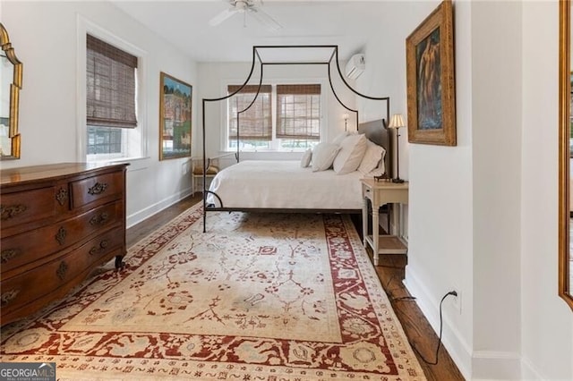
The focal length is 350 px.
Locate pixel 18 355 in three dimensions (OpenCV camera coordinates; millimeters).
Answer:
(-1337, 823, 1736)

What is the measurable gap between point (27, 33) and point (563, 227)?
11.8ft

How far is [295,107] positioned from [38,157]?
4.97m

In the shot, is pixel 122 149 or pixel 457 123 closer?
pixel 457 123

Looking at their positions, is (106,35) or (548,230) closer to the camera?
(548,230)

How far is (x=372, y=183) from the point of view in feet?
10.6

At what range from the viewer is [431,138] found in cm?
197

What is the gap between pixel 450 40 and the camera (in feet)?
5.52

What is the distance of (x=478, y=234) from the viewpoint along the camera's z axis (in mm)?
1535

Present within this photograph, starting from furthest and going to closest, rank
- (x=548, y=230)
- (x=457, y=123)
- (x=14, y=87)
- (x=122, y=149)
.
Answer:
(x=122, y=149) → (x=14, y=87) → (x=457, y=123) → (x=548, y=230)

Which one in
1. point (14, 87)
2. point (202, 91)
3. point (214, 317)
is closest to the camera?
point (214, 317)

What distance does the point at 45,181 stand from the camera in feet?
6.47

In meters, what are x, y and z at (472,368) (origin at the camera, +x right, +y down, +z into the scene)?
(0.82, 0.79, 1.54)

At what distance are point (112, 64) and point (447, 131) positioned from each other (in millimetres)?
3840

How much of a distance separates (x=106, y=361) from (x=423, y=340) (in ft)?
5.31

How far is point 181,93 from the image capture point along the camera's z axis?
6117 mm

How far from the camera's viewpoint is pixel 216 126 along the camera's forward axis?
23.6ft

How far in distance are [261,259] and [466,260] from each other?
75.3 inches

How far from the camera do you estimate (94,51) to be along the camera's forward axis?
371 cm

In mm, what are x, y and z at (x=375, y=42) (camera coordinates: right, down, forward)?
(1212, -2016, 4738)

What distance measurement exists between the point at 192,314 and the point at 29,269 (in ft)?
3.03

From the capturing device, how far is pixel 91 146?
3.94 meters

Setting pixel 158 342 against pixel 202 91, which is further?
pixel 202 91
